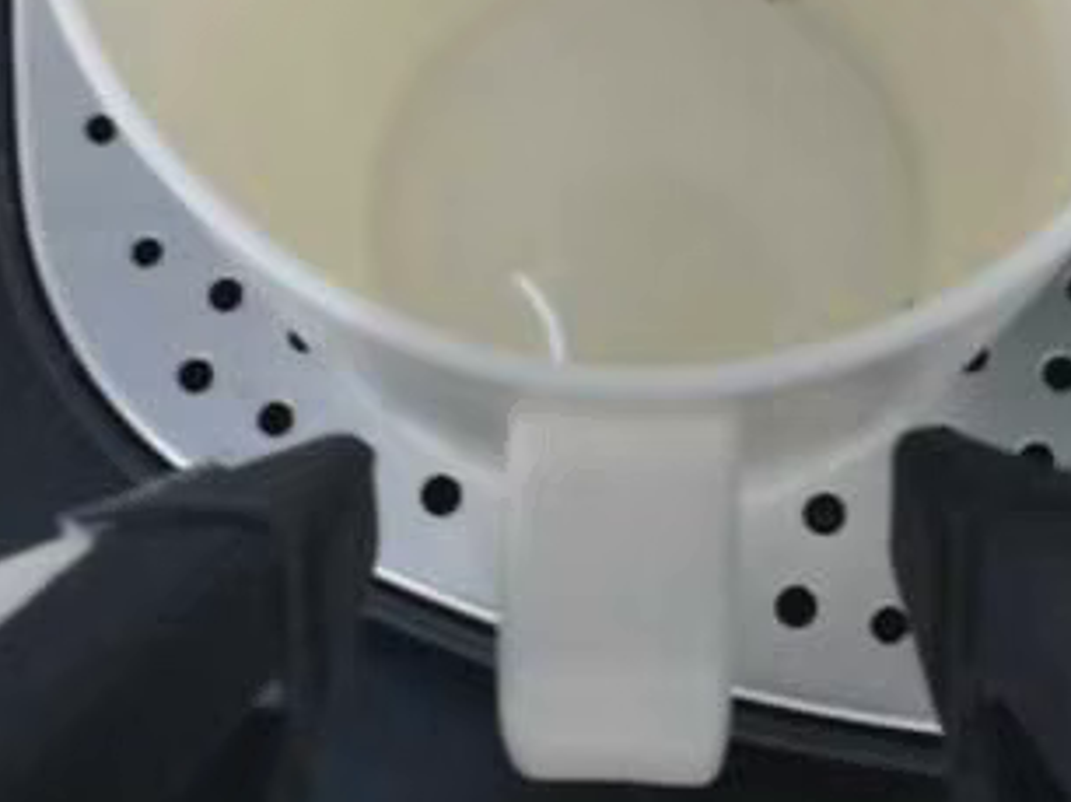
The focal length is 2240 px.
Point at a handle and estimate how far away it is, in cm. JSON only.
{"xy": [614, 597], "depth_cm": 14.3}
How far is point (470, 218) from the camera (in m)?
0.221
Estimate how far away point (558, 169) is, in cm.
22.1
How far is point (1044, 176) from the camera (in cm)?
17.5
